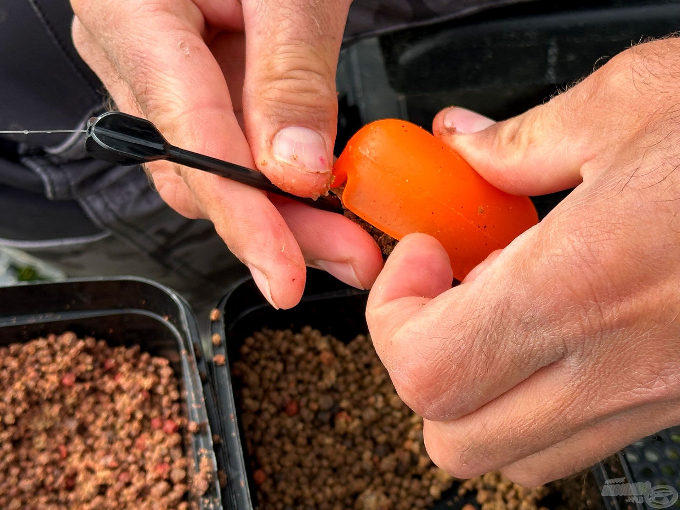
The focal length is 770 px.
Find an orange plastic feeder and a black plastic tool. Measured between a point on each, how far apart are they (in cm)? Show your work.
Orange plastic feeder: at (428, 192), depth ≈ 19.9 cm
Black plastic tool: at (154, 146), depth ≈ 17.2 cm
Offset in the image plane ≈ 6.5 cm
Depth offset = 19.9 - 17.2 = 2.7 cm
Distance = √(offset in the image plane² + depth offset²) = √(6.5² + 2.7²) = 7.0 cm
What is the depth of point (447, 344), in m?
0.17
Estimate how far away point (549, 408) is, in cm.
17.0
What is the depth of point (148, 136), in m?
0.17
